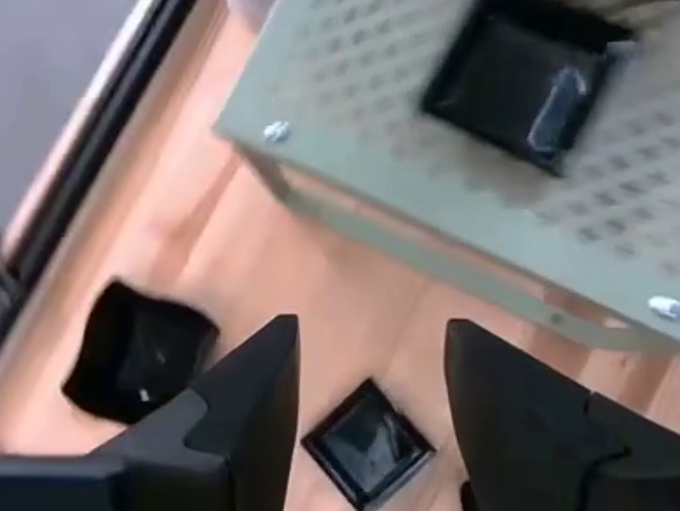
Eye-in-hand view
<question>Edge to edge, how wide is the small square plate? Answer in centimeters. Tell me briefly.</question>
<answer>Something like 6.1 cm.</answer>
